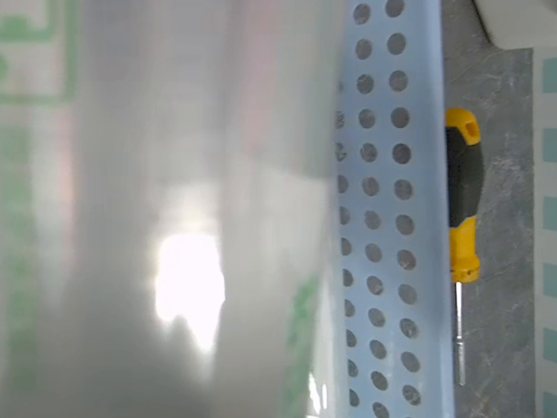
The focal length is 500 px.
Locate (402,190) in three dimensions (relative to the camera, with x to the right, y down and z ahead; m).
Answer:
(0.052, -0.009, 0.257)

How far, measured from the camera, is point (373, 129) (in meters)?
0.256

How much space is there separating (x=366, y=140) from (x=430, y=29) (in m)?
0.053

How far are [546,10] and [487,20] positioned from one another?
0.037m

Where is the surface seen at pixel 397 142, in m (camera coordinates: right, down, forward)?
(0.049, -0.029, 0.250)

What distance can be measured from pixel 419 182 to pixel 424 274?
0.127ft

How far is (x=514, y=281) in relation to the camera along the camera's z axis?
1.606 feet

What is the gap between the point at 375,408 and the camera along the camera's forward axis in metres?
0.285

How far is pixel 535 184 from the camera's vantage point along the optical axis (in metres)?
0.568

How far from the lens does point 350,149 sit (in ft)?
0.868

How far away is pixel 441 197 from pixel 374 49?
67 millimetres

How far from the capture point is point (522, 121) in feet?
1.569

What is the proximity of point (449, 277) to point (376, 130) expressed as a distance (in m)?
0.066

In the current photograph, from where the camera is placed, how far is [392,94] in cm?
24.6

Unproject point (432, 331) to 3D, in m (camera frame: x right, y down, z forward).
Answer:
(0.061, 0.049, 0.258)

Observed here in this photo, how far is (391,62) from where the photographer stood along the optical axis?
24.3 cm

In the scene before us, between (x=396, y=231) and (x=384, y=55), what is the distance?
0.247 feet

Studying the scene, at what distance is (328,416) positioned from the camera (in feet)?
0.862
